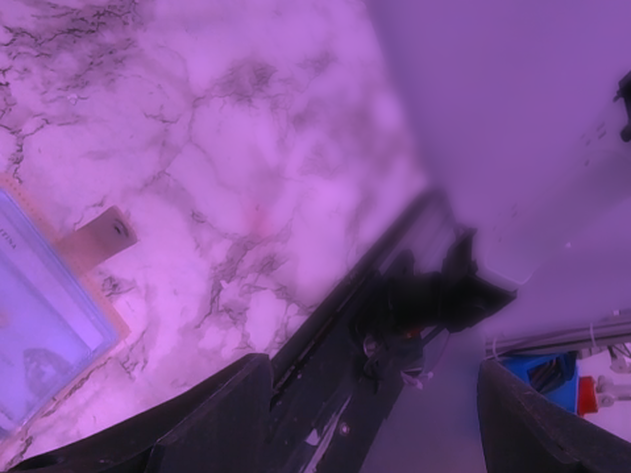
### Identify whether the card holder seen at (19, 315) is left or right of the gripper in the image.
left

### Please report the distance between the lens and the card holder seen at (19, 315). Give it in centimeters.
24.5

